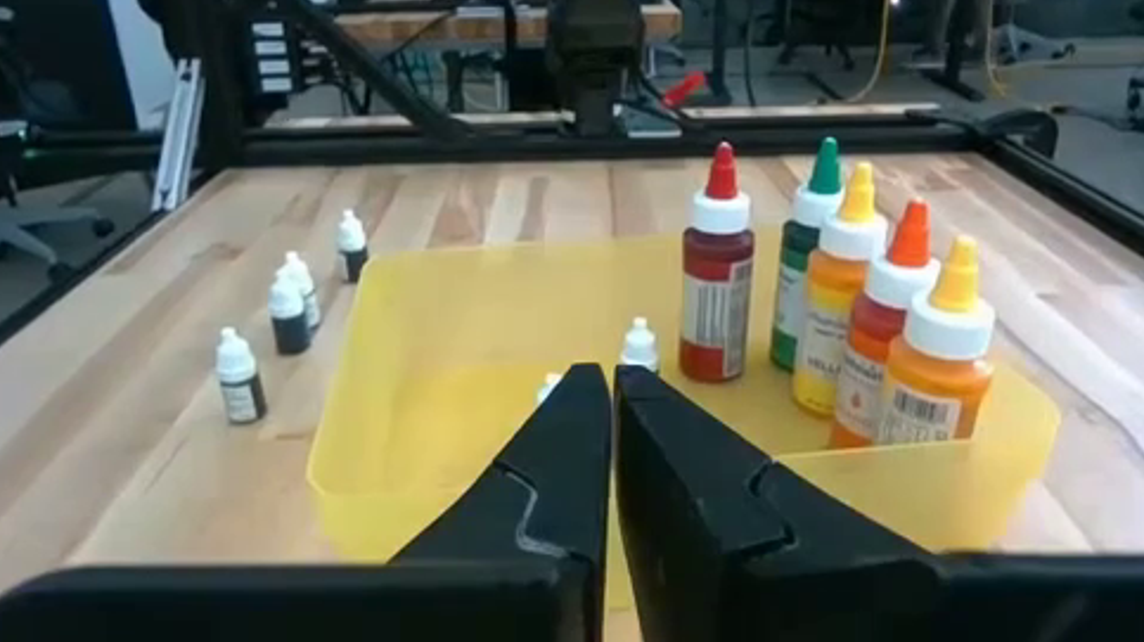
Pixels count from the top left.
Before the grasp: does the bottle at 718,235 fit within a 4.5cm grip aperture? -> Yep
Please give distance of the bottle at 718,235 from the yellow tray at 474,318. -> Roughly 13.4cm
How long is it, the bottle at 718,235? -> Roughly 11.9cm
